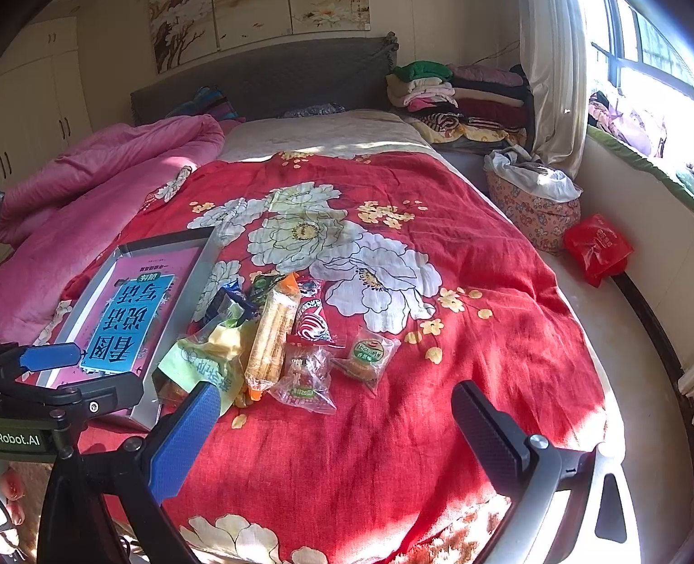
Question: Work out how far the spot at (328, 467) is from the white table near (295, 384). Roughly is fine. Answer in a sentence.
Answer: There isn't a white table in this view.

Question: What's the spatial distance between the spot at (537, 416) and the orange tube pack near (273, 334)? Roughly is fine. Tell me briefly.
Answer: Roughly 9 inches in a straight line.

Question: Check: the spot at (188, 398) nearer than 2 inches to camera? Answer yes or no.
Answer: no

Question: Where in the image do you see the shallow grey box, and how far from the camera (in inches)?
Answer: (207, 253), 14 inches

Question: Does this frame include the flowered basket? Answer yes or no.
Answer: yes

